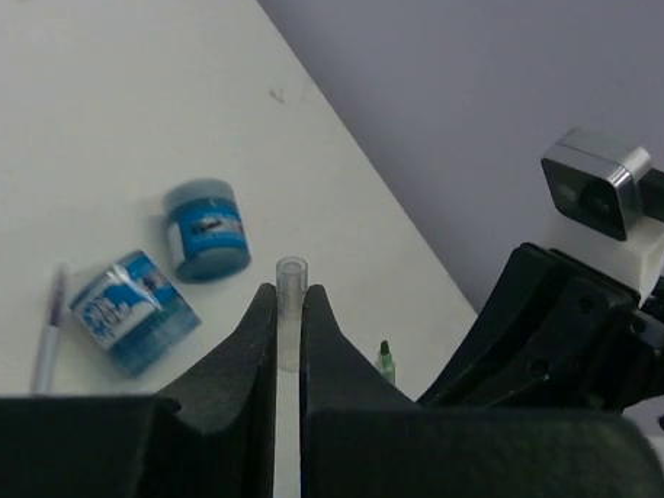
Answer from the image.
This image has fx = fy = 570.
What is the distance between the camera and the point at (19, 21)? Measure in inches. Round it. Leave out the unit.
20
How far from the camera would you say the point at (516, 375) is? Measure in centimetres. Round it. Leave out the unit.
25
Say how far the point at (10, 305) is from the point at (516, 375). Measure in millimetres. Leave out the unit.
332
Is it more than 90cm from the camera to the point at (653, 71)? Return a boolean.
false
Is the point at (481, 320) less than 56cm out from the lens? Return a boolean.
true
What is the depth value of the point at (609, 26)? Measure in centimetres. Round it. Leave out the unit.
63
